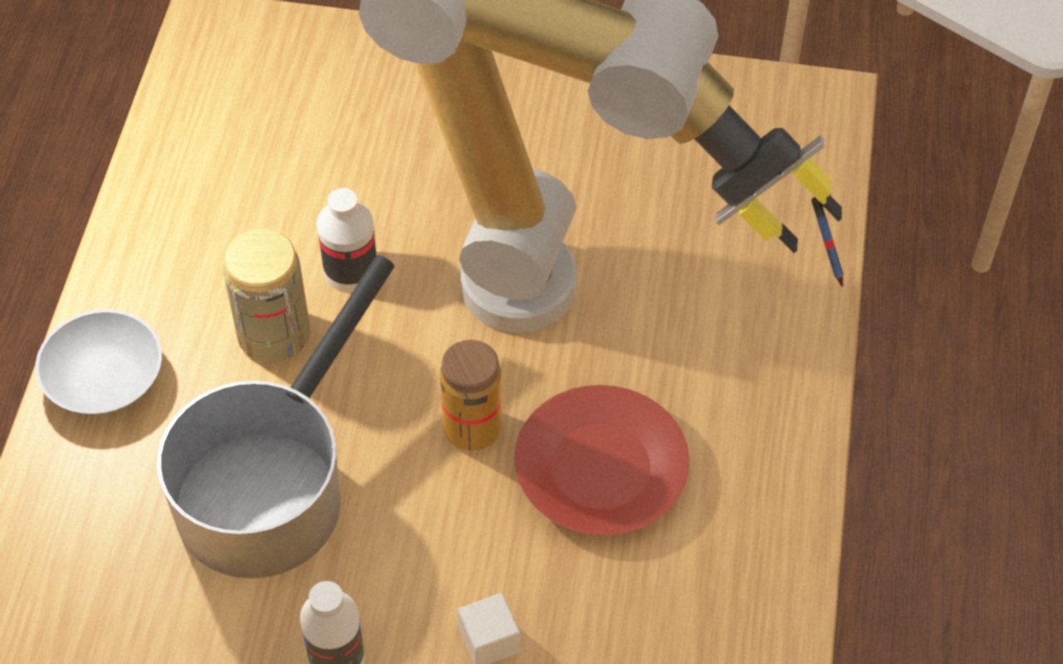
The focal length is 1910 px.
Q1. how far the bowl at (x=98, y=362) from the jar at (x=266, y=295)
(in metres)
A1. 0.22

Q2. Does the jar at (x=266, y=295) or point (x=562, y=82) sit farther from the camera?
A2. point (x=562, y=82)

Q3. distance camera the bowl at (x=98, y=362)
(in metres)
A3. 1.99

